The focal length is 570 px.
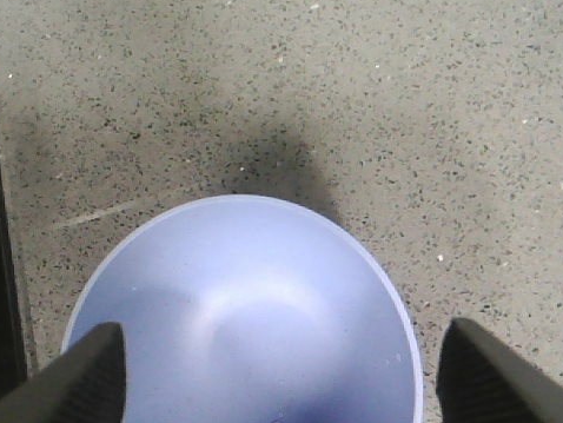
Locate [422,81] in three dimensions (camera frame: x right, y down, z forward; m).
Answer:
(0.077, -0.071, 0.314)

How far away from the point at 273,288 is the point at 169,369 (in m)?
0.07

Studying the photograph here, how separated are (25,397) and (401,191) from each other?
0.799 feet

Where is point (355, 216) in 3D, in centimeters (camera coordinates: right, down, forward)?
(3.9, 0.3, 30.6)

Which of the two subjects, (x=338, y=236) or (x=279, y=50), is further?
(x=279, y=50)

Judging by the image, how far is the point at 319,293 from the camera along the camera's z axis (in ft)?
0.94

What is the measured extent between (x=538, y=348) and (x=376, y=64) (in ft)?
0.56

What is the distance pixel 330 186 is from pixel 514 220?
95mm

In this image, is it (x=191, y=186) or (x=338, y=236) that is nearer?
(x=338, y=236)

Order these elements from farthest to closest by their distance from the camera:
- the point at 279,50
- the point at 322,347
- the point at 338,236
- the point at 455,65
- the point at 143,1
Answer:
1. the point at 143,1
2. the point at 279,50
3. the point at 455,65
4. the point at 322,347
5. the point at 338,236

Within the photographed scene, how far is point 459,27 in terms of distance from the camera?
316 millimetres

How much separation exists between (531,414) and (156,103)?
301mm

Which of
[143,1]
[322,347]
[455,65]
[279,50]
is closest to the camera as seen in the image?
[322,347]

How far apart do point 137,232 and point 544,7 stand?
0.797ft

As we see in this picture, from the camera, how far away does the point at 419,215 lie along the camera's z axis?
299 mm

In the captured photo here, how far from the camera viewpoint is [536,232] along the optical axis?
0.29m

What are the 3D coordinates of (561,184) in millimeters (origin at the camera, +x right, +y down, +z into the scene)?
(140, -14, 289)

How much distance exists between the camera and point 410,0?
1.067 ft

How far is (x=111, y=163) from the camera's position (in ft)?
1.13

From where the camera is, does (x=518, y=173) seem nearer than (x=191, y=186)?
Yes

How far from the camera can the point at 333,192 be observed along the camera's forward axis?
31.1 centimetres

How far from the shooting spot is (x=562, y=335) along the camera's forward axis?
276 millimetres

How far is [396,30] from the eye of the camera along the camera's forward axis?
0.32 meters
